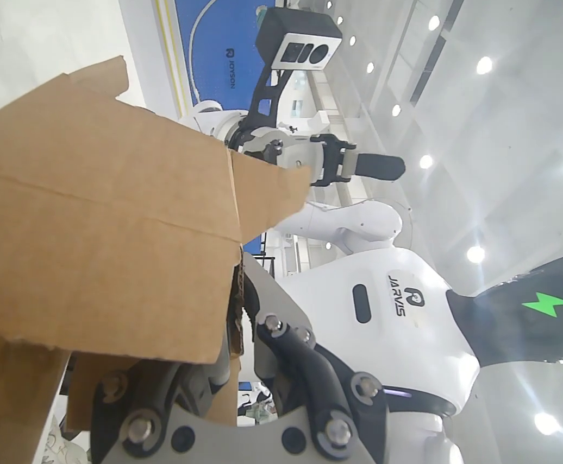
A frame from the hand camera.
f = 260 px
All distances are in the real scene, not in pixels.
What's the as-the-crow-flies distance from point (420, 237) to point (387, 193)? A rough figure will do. 1.2 m.
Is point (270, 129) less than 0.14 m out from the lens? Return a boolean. False
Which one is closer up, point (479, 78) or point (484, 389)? Point (484, 389).
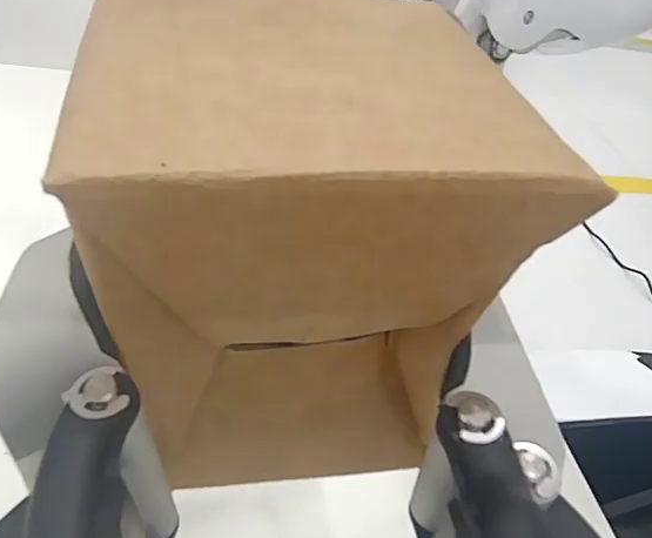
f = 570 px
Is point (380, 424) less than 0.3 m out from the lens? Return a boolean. True
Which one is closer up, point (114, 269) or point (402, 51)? Point (114, 269).
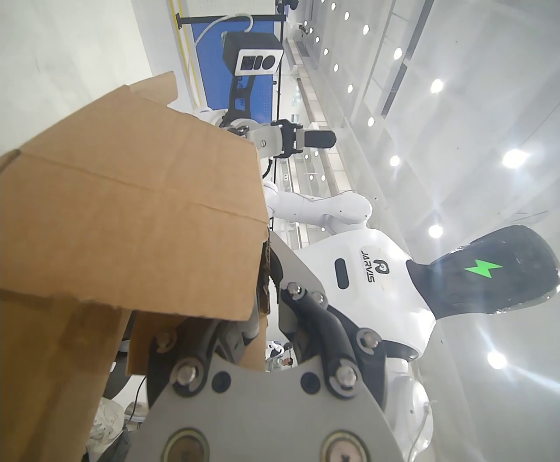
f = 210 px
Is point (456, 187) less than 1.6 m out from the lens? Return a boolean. False
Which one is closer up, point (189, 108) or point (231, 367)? Point (231, 367).
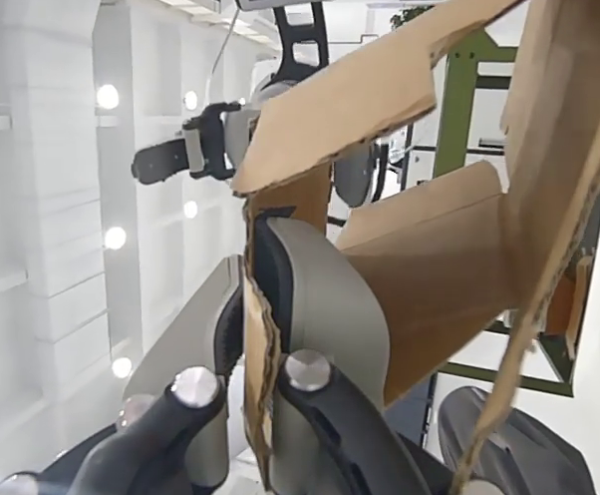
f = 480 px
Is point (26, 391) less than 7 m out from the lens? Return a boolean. True
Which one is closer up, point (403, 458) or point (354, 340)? Point (403, 458).
